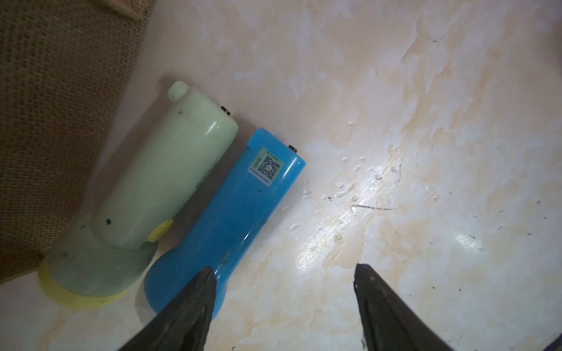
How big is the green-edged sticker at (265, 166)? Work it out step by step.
Real size ≈ 1.5 cm
Opposite edges: (257, 178), (274, 155)
Size in pixels = sqrt((274 - 257)^2 + (178 - 155)^2) = 29 px
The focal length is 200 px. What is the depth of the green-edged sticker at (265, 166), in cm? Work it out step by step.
Depth = focal length * real size / size in pixels = 200 * 1.5 / 29 = 10.3 cm
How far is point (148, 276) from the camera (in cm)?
10.4
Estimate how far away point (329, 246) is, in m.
0.15
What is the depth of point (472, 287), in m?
0.17
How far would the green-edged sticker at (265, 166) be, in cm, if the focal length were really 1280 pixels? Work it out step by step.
Depth = focal length * real size / size in pixels = 1280 * 1.5 / 29 = 66.2 cm
